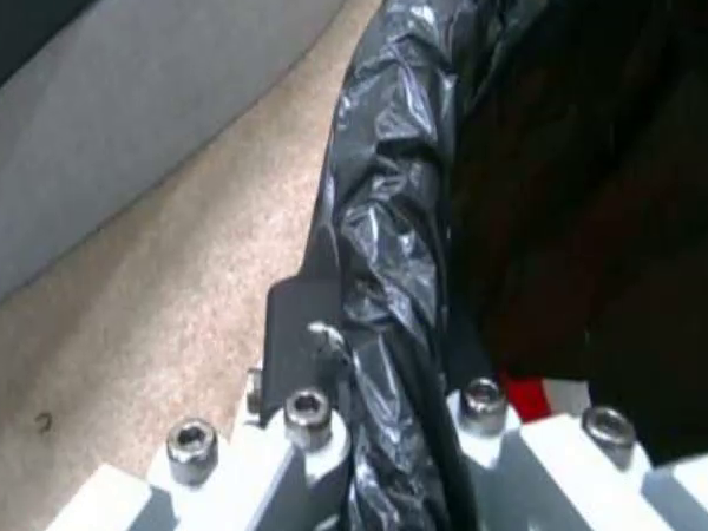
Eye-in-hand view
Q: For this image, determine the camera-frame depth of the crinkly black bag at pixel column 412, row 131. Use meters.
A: Its depth is about 0.121 meters.
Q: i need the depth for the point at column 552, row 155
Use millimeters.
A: 201 millimeters from the camera.
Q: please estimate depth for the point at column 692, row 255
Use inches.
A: Roughly 8.7 inches.
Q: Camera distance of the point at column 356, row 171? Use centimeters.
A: 12.2 centimeters, roughly.
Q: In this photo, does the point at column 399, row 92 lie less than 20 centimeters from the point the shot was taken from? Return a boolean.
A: True
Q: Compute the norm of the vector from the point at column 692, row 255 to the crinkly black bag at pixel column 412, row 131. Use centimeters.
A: It comes to 14.9 centimeters.
